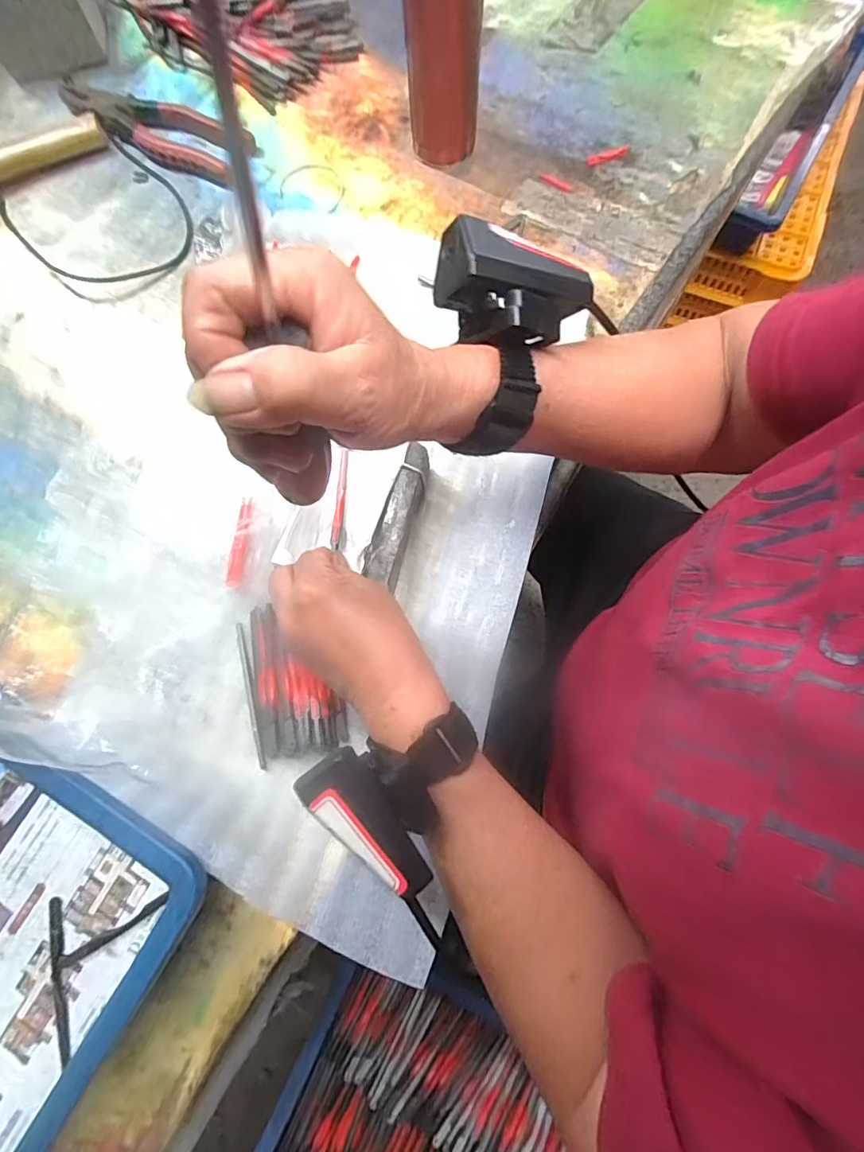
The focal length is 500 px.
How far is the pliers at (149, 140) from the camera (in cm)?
48.0
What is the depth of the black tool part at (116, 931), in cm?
32.5
